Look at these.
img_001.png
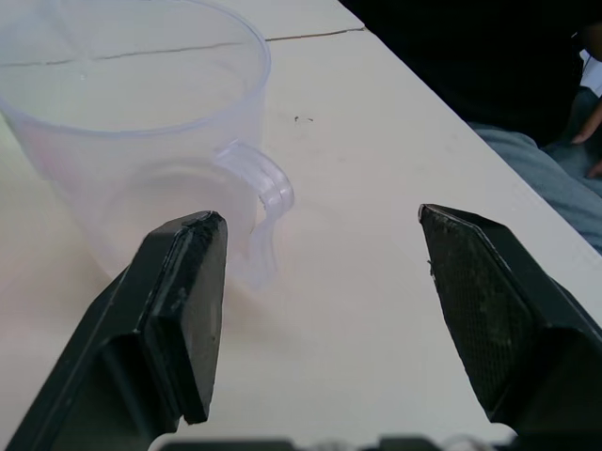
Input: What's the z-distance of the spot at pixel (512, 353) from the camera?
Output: 6.1cm.
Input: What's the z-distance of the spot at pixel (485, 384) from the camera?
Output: 6.9cm.
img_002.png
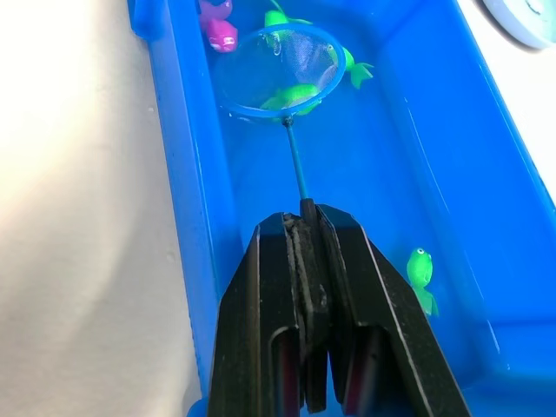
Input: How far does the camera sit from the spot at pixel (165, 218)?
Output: 17.0cm.
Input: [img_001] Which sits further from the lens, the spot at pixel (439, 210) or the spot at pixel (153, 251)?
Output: The spot at pixel (439, 210).
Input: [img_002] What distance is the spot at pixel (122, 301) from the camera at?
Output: 15.1cm.
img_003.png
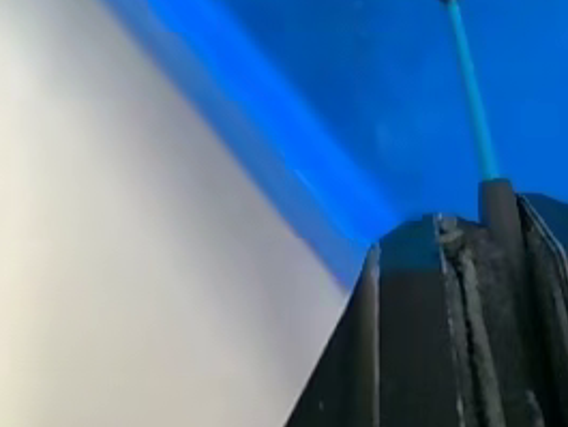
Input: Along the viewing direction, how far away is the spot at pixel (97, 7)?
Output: 29.3cm.
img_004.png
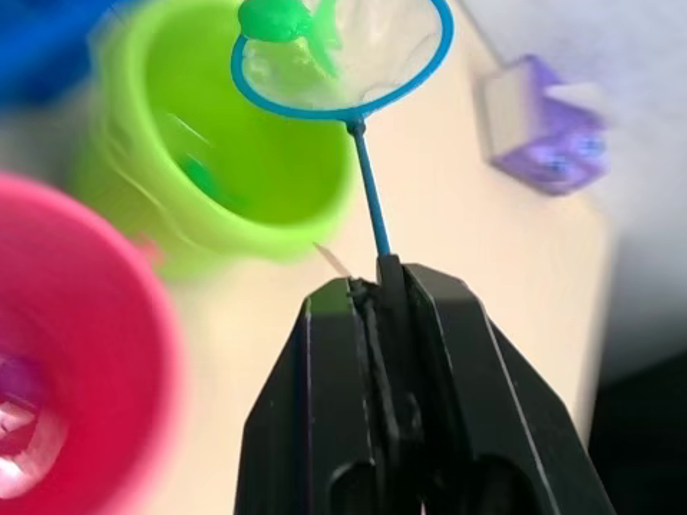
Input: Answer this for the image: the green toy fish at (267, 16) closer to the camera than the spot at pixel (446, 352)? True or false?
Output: False.
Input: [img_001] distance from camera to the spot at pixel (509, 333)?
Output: 6.2cm.
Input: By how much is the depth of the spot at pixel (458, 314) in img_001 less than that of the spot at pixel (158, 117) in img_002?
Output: 10.8cm.
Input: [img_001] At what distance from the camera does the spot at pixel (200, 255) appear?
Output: 7.2cm.
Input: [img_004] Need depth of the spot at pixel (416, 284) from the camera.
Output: 8.2cm.
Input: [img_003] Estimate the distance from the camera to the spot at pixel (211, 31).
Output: 19.0cm.
